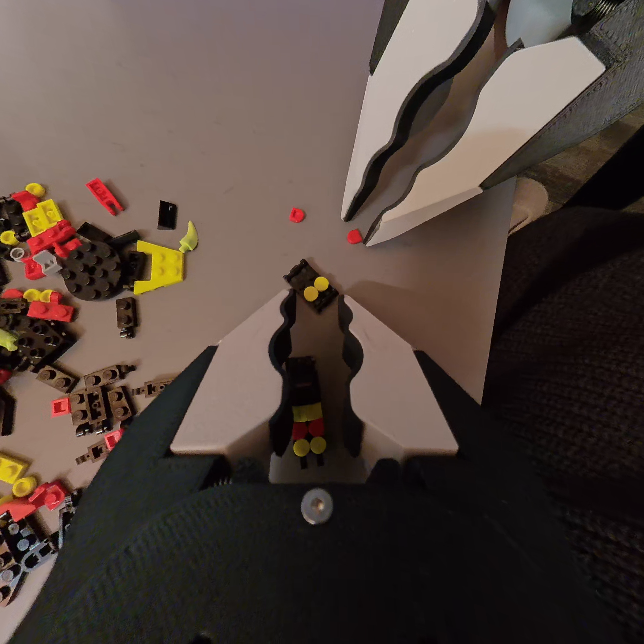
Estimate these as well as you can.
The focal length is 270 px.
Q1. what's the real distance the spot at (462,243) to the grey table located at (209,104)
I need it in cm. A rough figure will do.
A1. Somewhere around 19 centimetres.

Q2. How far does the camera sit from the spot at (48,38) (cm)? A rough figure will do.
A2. Close to 17 centimetres.

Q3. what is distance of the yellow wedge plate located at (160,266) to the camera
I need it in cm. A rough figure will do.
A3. Estimated at 15 centimetres.

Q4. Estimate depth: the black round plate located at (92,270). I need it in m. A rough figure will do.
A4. Estimated at 0.14 metres.

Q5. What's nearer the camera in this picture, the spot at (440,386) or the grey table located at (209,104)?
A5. That's the spot at (440,386).

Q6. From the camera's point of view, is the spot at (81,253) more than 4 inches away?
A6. Yep.

